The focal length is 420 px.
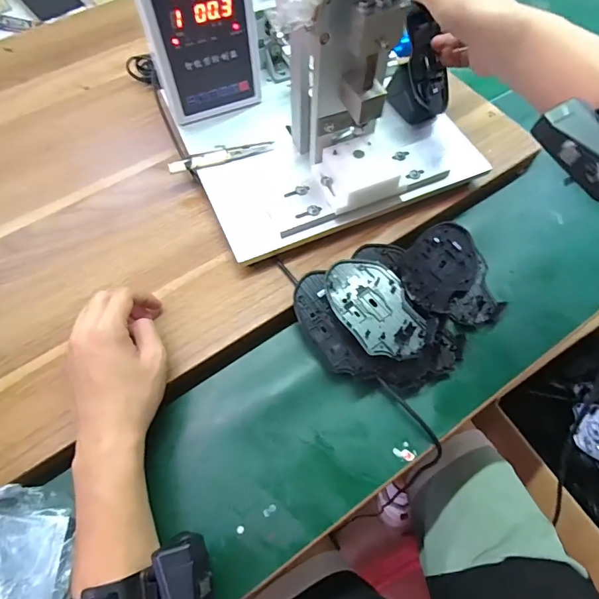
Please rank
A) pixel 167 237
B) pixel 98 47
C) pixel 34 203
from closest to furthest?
pixel 167 237 < pixel 34 203 < pixel 98 47

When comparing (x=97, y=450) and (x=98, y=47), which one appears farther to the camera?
(x=98, y=47)

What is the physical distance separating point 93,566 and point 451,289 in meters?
0.393

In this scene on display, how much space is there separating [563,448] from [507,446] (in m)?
0.113

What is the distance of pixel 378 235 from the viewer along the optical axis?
0.449 meters

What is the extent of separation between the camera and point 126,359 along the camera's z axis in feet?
1.118

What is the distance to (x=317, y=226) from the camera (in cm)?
43.5

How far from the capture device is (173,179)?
1.637 ft

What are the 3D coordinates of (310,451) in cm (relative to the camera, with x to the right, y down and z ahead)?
(1.0, 13.9, 38.6)

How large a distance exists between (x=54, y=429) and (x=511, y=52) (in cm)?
49.4

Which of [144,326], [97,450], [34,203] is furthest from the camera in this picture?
[34,203]

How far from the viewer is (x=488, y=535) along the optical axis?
18.96 inches

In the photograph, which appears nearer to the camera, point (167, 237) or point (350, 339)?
point (350, 339)

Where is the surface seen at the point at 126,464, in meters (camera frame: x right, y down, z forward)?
(-0.132, 0.126, 0.320)

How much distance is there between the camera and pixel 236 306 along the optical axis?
0.428 metres

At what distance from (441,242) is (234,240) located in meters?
0.222

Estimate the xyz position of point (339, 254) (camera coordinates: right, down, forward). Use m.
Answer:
(0.042, -0.047, 0.442)

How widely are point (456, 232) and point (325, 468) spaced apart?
0.286m

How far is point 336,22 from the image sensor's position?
0.326 meters

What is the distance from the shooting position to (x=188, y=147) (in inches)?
19.24

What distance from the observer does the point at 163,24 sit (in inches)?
16.08

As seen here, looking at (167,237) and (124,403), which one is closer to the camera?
(124,403)

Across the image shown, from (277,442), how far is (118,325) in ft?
0.573
